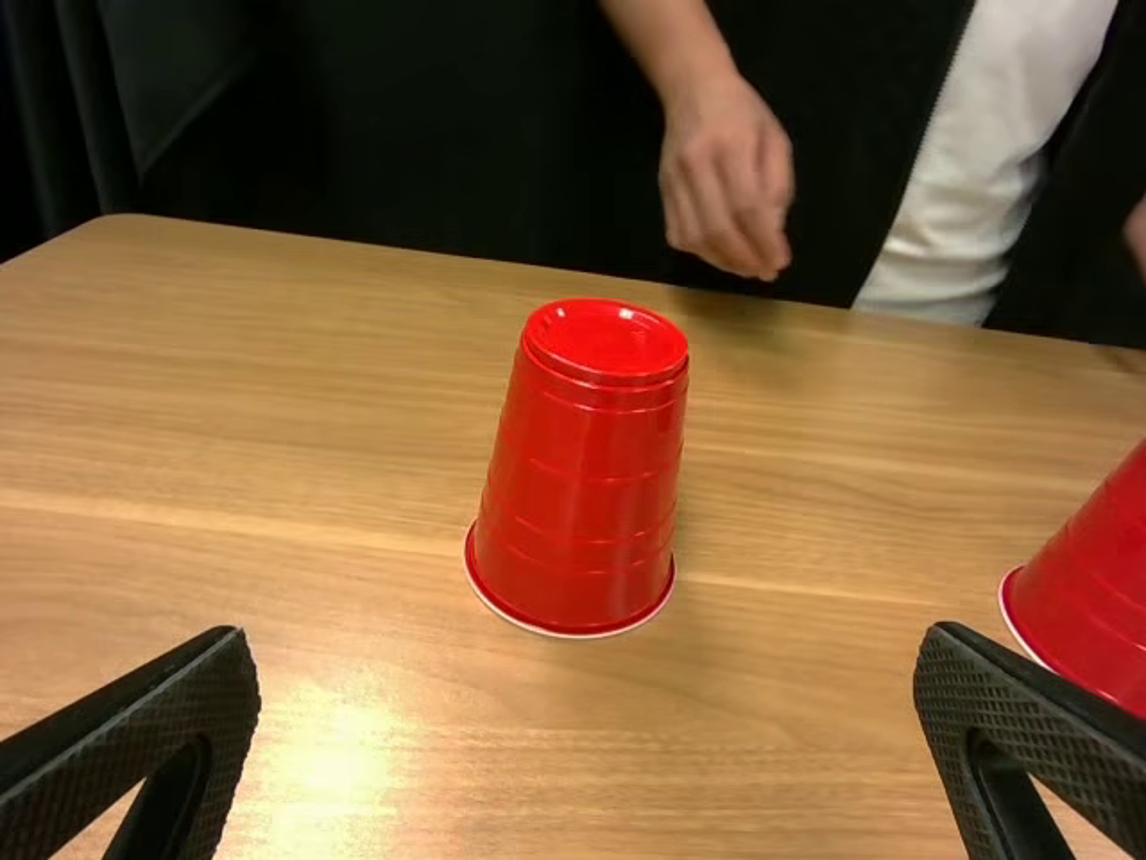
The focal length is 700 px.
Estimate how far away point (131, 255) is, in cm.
51.2
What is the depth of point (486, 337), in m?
0.479
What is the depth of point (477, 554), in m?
0.296
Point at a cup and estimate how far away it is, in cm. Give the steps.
Position in the image: (570, 536)
Edges: (565, 634), (587, 300)
Apparent size = sqrt((587 - 565)^2 + (634 - 300)^2) = 335 px
Physical size ≈ 13.2 cm
Depth = focal length * physical size / apparent size = 700 * 13.2 / 335 = 27.6 cm
